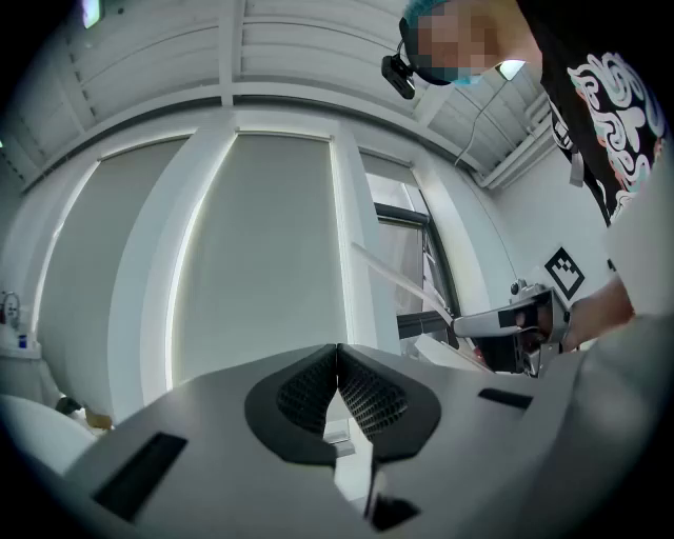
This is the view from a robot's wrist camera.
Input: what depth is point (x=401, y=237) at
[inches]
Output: 50.3 in or so.
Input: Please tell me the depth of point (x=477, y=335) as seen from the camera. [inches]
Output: Somewhere near 5.2 in.
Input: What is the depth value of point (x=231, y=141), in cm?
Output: That's 91.4 cm.
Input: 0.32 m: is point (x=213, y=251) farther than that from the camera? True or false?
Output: true
